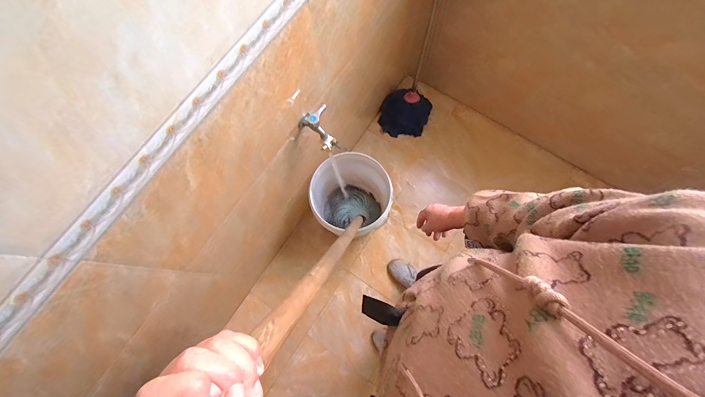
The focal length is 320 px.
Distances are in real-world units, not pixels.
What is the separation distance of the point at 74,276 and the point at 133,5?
40.9 cm

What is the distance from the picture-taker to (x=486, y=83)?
1.36m

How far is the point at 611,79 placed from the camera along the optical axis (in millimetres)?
1055

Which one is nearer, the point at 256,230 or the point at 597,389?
the point at 597,389

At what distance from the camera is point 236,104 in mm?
602

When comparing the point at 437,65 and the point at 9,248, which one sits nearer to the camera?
the point at 9,248

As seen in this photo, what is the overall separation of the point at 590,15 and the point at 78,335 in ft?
4.82

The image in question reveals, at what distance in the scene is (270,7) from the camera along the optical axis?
53.9cm

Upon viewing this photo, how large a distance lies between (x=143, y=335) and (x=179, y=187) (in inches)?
17.25

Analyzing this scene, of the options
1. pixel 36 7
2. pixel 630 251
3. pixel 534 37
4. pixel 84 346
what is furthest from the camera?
pixel 534 37

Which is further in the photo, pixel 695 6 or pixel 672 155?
pixel 672 155

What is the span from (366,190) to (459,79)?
2.098 ft

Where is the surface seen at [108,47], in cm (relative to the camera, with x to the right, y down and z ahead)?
(-27.3, -16.9, 35.7)

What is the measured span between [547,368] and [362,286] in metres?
1.18

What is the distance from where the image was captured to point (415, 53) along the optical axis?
1393 mm

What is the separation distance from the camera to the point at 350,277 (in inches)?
52.89

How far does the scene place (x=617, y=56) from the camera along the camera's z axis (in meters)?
0.99

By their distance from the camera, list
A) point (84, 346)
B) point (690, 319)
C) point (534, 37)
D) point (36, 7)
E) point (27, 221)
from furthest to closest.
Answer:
point (534, 37) > point (84, 346) > point (27, 221) > point (36, 7) > point (690, 319)

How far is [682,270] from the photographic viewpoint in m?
0.18

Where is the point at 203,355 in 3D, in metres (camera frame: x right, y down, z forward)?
(-0.094, 0.099, 0.200)

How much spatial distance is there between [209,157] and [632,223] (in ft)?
2.04

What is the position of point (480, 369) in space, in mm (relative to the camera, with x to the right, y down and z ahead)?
(93, 124, 231)

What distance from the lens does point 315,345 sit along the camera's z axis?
4.235ft
